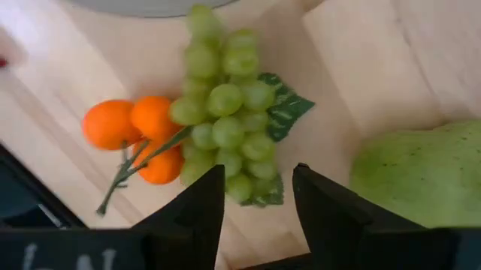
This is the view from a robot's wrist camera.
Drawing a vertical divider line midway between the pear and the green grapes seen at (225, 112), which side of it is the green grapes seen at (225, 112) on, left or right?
left
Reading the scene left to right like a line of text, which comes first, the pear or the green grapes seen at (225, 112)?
the green grapes
